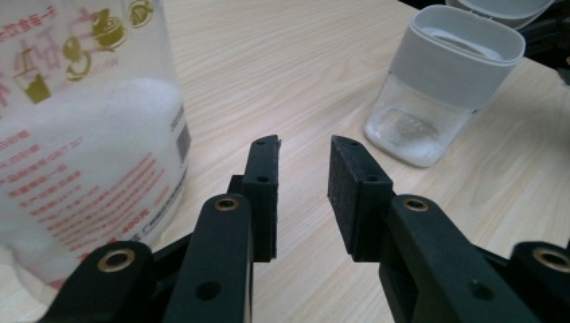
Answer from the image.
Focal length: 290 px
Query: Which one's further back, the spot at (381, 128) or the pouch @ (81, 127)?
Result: For the spot at (381, 128) versus the pouch @ (81, 127), the deeper object is the spot at (381, 128).
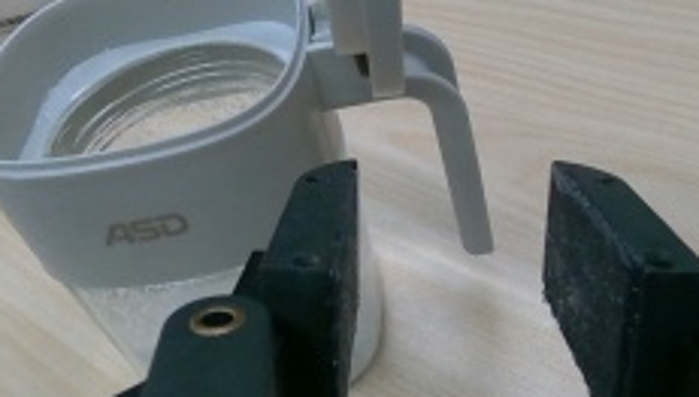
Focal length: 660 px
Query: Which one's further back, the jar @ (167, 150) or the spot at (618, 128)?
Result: For the jar @ (167, 150) versus the spot at (618, 128), the deeper object is the spot at (618, 128).
